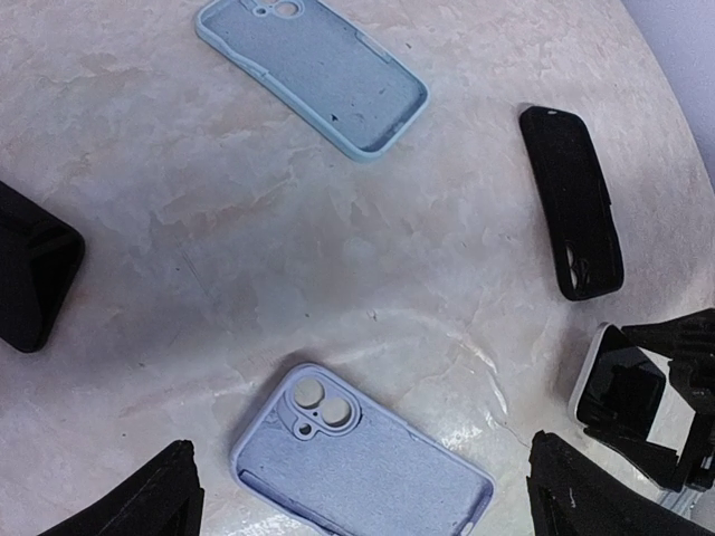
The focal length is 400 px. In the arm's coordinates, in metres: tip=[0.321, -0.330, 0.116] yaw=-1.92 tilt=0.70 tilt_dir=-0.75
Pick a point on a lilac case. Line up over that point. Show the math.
Lilac case: pixel (359, 475)
Going straight down, the gripper lands at: (299, 404)
Offset right in the picture ≈ 0.032 m
Offset up in the picture ≈ -0.043 m
Picture right, in the arm's axes = (cos(yaw), sin(yaw)) = (cos(-1.92), sin(-1.92)) = (-0.342, -0.940)
Picture up, in the arm's axes = (-sin(yaw), cos(yaw)) = (0.940, -0.342)
Move = offset right × picture right + offset up × picture up = 0.032 × (-0.342, -0.940) + (-0.043) × (0.940, -0.342) = (-0.051, -0.015) m
Goal = tip + move = (0.321, -0.330) + (-0.051, -0.015) = (0.270, -0.345) m
Distance to move = √((-0.051)² + (-0.015)²) = 0.053 m
Lined up to begin with (within 0.02 m)? 0.053 ≥ 0.02, so no
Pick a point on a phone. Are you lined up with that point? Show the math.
Phone: pixel (560, 145)
Going straight down, the gripper lands at: (299, 404)
Offset right in the picture ≈ 0.200 m
Offset up in the picture ≈ 0.174 m
Picture right, in the arm's axes = (cos(yaw), sin(yaw)) = (cos(-1.92), sin(-1.92)) = (-0.342, -0.940)
Picture up, in the arm's axes = (-sin(yaw), cos(yaw)) = (0.940, -0.342)
Move = offset right × picture right + offset up × picture up = 0.200 × (-0.342, -0.940) + 0.174 × (0.940, -0.342) = (0.095, -0.248) m
Goal = tip + move = (0.321, -0.330) + (0.095, -0.248) = (0.416, -0.578) m
Distance to move = √(0.095² + (-0.248)²) = 0.266 m
Lined up (within 0.02 m)? 0.266 ≥ 0.02, so no
